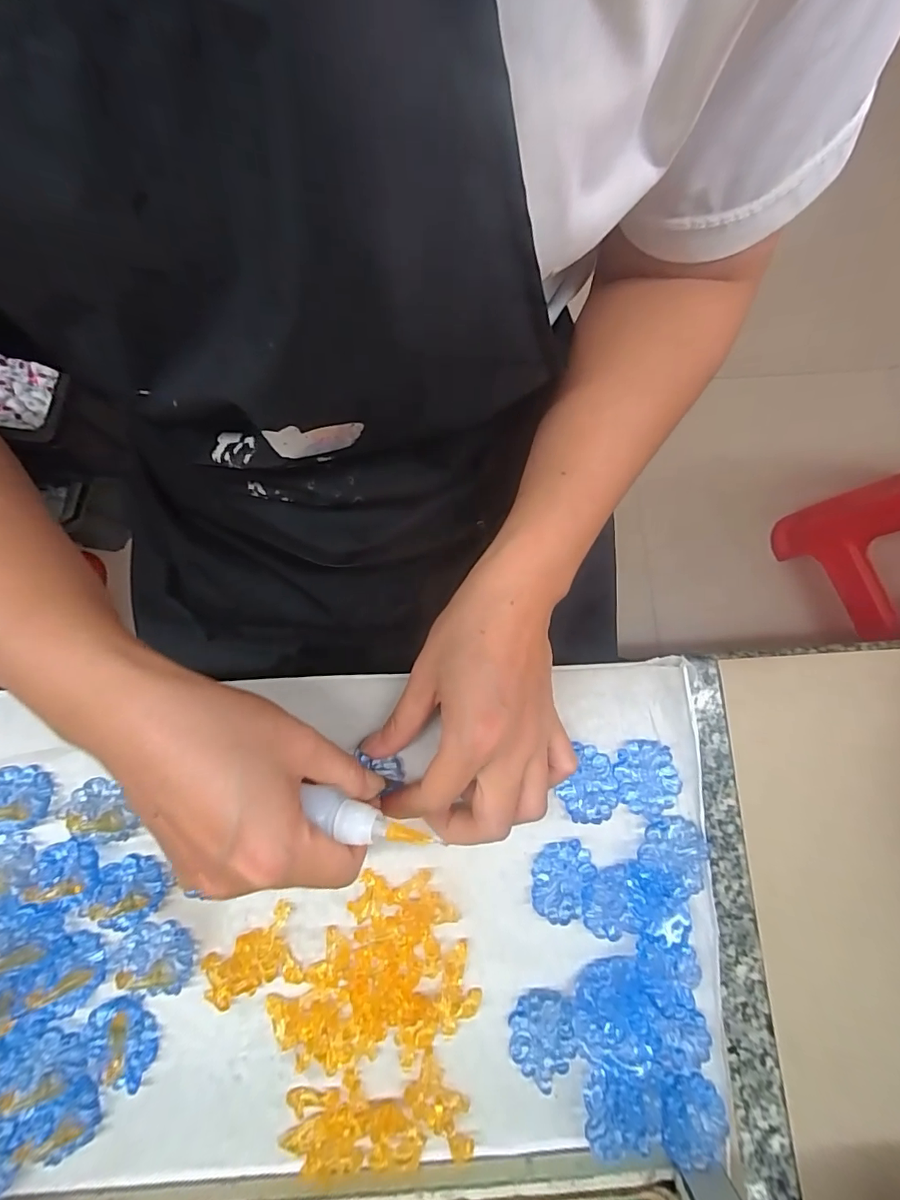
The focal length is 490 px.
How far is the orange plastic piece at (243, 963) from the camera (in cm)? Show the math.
Edges: (202, 972), (292, 906)
Actual size ≈ 5.2 cm
Size in the image = √((292 - 202)² + (972 - 906)²) = 112 px
Distance = focal length · actual size / size in the image = 490 · 5.2 / 112 = 22.8 cm
